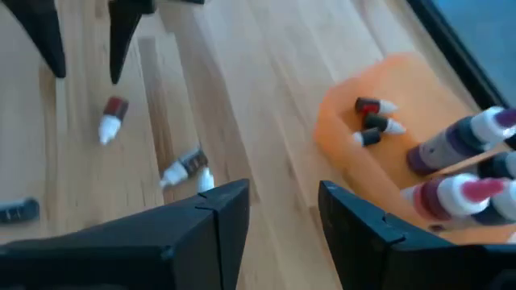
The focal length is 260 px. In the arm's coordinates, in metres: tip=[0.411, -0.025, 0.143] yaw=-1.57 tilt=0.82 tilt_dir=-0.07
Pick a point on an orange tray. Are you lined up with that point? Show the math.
Orange tray: pixel (400, 80)
Where the gripper would land, going straight down: (261, 235)
Gap right in the picture ≈ 0.152 m
Gap up in the picture ≈ 0.163 m
Picture right, in the arm's axes = (cos(yaw), sin(yaw)) = (cos(-1.57), sin(-1.57)) = (0.001, -1.000)
Picture up, in the arm's axes = (-sin(yaw), cos(yaw)) = (1.000, 0.001)
Move = gap right * picture right + gap up * picture up = 0.152 * (0.001, -1.000) + 0.163 * (1.000, 0.001) = (0.163, -0.152) m
New position = tip + move = (0.411, -0.025) + (0.163, -0.152) = (0.574, -0.177) m
Distance to move = sqrt(0.163^2 + (-0.152)^2) = 0.223 m
Lined up (within 0.02 m)? 0.223 >= 0.02, so no
